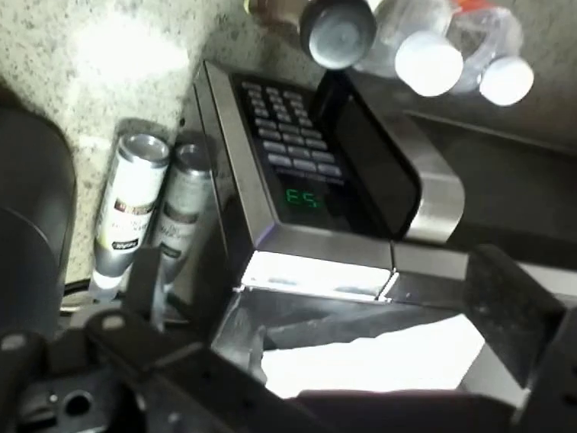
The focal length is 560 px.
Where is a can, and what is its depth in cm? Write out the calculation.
Position in the image: (141, 157)
Opposite edges: (100, 209), (149, 222)
Size in the image = √((149 − 100)² + (222 − 209)²) = 51 px
Actual size ≈ 5.3 cm
Depth = focal length × actual size / size in the image = 560 × 5.3 / 51 = 58.2 cm
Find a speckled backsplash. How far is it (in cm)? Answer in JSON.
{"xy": [84, 21], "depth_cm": 49.4}
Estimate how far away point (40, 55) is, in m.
0.508
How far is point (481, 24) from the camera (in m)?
0.376
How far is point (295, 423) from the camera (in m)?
0.078
